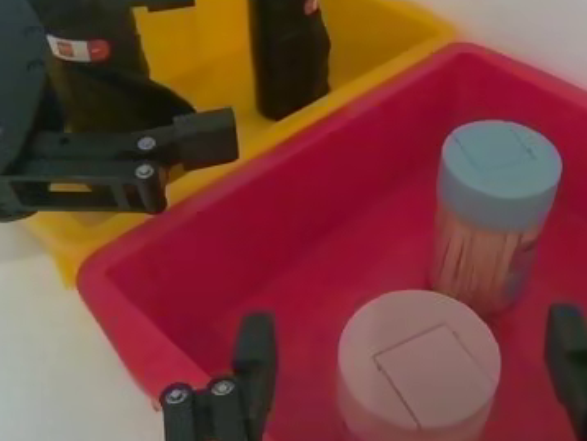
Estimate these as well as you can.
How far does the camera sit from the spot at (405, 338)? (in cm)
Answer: Depth: 19.3 centimeters.
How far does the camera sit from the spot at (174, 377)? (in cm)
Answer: Depth: 20.6 centimeters.
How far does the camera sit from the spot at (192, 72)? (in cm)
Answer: Depth: 42.2 centimeters.
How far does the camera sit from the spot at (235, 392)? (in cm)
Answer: Depth: 14.5 centimeters.
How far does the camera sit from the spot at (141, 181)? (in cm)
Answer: Depth: 18.4 centimeters.
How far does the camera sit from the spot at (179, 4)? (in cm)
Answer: Depth: 24.2 centimeters.
